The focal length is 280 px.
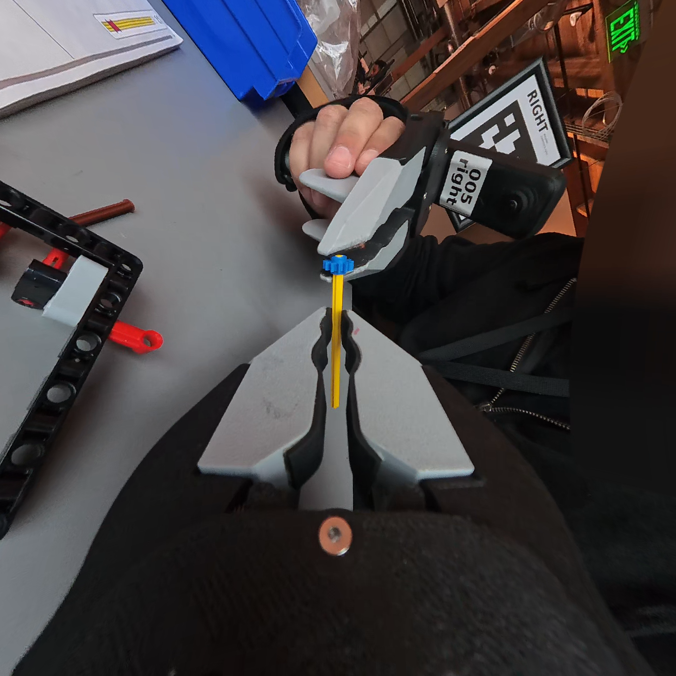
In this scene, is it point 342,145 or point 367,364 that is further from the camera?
point 342,145

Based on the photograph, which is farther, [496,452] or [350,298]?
[350,298]

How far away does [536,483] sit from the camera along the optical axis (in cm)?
6.2

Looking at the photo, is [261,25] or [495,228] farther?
[261,25]

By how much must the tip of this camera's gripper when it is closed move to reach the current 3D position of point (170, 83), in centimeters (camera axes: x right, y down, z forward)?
(-13.6, -19.1, 7.8)

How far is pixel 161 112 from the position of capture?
0.664ft

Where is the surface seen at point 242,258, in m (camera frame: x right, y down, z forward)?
(-0.070, -0.058, 0.207)

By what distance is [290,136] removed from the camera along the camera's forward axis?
8.34 inches

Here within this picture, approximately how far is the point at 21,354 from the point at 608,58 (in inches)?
188.70

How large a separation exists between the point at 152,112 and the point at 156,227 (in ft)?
0.35

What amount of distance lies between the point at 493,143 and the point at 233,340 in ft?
2.83

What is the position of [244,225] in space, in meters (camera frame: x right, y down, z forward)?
(-0.075, -0.090, 0.228)

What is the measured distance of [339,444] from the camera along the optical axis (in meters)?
0.20

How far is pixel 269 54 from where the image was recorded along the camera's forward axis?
305mm

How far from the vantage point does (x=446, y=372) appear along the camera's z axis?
0.885ft

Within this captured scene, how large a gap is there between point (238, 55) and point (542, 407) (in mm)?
457

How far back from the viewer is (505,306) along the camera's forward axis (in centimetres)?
29.4

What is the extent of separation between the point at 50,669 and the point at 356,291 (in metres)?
0.39

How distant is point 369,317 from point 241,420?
1.230ft

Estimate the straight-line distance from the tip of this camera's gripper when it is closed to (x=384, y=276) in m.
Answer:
0.25

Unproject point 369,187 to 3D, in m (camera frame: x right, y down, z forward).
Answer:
(0.015, -0.072, 0.135)

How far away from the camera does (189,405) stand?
12.6 cm

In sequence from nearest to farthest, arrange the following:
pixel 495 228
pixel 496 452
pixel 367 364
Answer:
pixel 496 452 < pixel 367 364 < pixel 495 228

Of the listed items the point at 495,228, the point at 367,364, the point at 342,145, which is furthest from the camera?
the point at 495,228

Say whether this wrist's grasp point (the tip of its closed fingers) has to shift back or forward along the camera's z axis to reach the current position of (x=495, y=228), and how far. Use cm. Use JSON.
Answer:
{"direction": "forward", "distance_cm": 6.1}

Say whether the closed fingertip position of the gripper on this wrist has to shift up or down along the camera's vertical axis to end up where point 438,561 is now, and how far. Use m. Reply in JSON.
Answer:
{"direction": "down", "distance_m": 0.052}

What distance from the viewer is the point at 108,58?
0.17 meters
